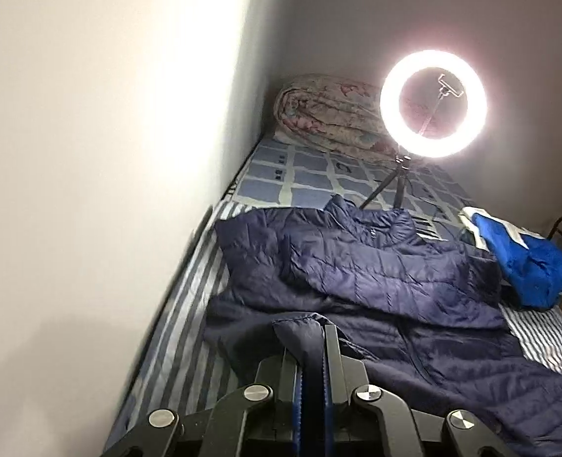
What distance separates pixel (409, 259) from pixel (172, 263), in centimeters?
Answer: approximately 45.8 centimeters
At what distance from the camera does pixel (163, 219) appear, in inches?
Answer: approximately 16.1 inches
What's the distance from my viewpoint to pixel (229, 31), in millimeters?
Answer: approximately 447 millimeters
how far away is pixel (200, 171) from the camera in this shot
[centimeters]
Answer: approximately 54.5 centimeters
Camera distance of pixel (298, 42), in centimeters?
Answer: approximately 128.8 centimeters
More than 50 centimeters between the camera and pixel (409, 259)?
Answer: yes
